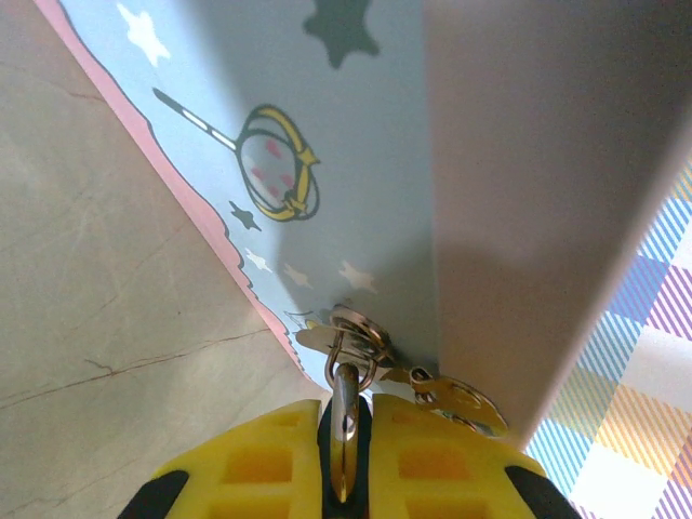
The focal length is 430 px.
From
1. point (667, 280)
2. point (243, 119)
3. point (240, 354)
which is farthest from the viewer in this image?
point (667, 280)

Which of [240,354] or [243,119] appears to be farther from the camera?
[240,354]

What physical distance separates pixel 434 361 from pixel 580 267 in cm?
3.6

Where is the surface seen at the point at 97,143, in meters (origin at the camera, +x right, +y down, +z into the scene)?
(-0.039, -0.019, 0.068)

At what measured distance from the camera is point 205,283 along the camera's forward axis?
100 millimetres

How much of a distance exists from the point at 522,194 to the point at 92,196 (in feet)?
0.22

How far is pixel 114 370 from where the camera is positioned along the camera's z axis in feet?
0.28

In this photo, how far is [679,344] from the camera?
55.3 centimetres

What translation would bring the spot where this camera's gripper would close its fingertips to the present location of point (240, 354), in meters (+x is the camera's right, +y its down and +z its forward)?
(-0.029, -0.009, 0.028)

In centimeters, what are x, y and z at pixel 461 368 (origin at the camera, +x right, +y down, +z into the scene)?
(2.1, 1.8, 7.2)

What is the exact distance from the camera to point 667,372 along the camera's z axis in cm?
55.5

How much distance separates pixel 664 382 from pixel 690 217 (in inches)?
8.77

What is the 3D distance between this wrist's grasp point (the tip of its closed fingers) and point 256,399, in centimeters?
5.2

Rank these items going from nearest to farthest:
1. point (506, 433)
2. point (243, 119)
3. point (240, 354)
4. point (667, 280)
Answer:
point (243, 119), point (506, 433), point (240, 354), point (667, 280)

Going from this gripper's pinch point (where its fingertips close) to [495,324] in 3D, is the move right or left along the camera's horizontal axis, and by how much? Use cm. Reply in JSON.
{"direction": "right", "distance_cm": 2.1}

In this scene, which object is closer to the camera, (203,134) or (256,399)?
(203,134)

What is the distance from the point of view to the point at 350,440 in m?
0.07

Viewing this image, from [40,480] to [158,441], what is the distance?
0.03 metres

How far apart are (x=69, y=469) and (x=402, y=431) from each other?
0.227 ft

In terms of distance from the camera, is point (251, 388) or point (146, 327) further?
point (251, 388)

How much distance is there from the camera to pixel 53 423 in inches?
3.14

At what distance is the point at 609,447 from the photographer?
1.879 feet

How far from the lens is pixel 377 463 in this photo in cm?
6.5

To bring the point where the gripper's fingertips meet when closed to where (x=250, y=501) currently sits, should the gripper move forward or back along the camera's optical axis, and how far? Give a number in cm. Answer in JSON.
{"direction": "back", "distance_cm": 3.6}

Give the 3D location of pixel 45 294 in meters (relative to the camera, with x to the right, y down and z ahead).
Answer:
(-0.049, 0.006, 0.070)

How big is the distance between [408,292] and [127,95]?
0.05 m

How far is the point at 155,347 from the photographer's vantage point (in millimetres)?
94
